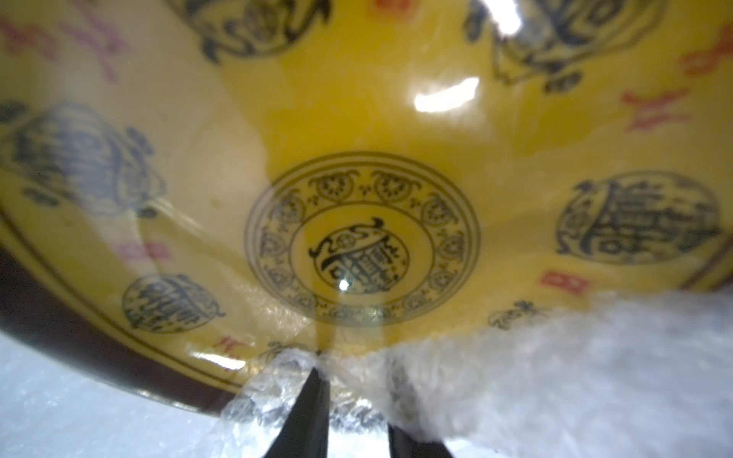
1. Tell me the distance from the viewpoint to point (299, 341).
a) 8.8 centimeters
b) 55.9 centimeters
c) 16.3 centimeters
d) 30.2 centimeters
a
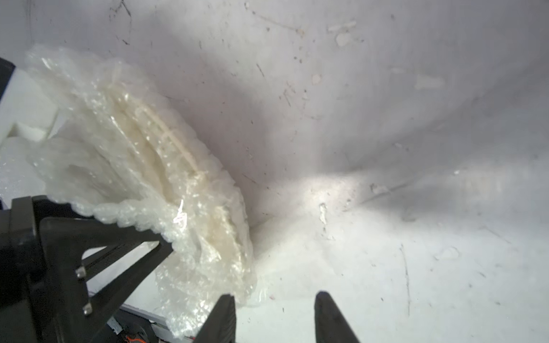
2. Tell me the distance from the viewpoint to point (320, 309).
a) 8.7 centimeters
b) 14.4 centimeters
a
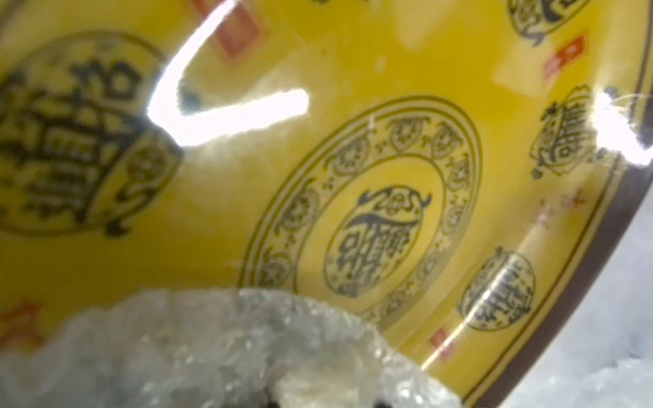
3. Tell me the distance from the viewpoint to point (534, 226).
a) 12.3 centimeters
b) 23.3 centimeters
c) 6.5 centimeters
a
